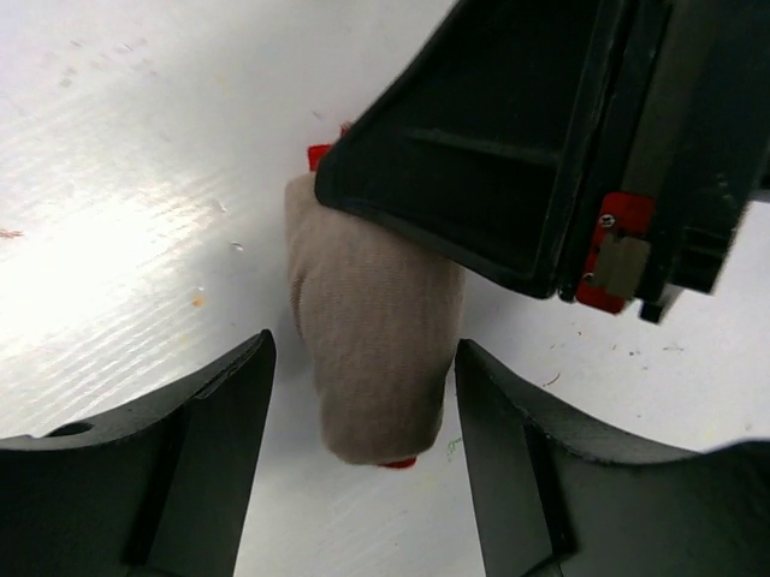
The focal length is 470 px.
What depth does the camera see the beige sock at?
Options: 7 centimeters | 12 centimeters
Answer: 12 centimeters
